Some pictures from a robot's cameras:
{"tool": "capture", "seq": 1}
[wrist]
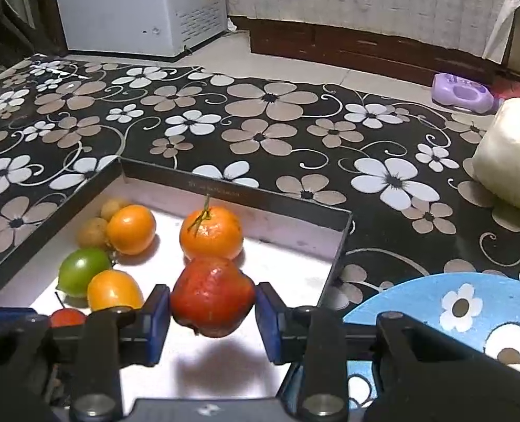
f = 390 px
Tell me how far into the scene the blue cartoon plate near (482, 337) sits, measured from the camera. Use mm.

190

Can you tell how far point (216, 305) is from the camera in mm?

135

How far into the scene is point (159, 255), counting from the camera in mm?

252

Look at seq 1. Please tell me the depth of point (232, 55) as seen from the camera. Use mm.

1818

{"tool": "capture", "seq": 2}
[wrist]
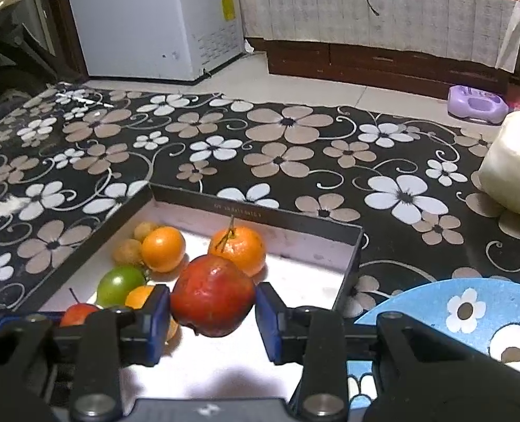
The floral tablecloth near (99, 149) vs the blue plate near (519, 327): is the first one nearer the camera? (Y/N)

N.

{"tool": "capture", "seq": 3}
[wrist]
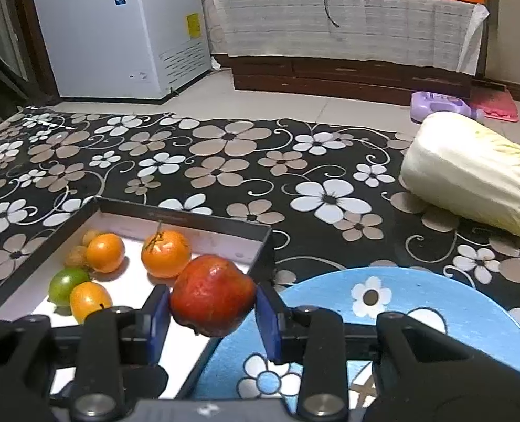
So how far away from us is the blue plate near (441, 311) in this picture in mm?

232

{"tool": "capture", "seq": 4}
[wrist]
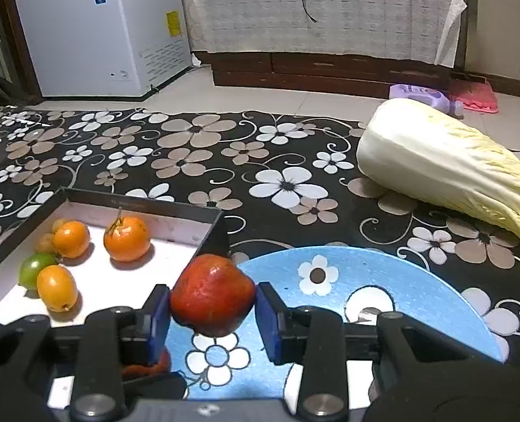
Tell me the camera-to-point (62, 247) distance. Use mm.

301

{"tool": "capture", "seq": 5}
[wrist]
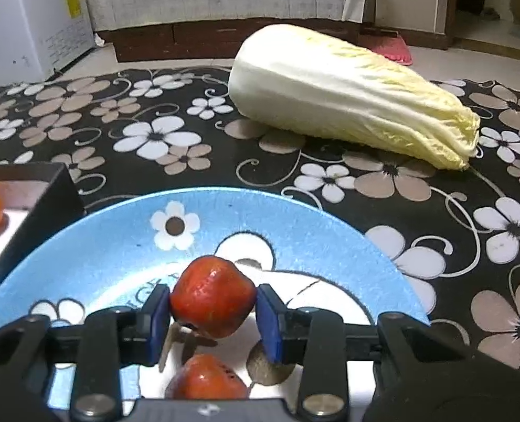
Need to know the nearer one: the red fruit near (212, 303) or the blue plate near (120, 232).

red fruit

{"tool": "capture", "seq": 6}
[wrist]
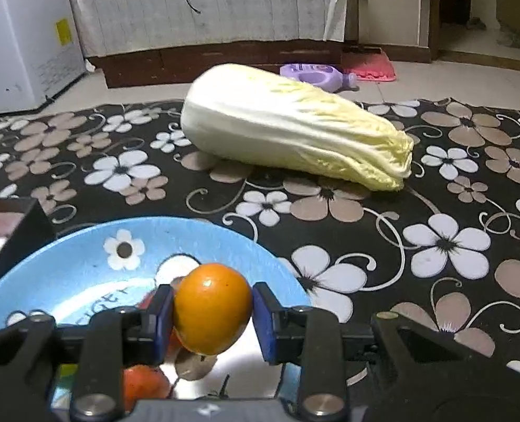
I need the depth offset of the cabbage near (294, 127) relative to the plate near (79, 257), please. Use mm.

66

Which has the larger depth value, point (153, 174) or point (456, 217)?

point (153, 174)

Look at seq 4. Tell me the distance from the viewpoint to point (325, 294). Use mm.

261

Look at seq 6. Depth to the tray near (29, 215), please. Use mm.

250

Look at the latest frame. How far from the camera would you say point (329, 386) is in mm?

64

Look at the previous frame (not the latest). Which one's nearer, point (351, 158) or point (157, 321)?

point (157, 321)

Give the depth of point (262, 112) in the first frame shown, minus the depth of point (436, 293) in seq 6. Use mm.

174

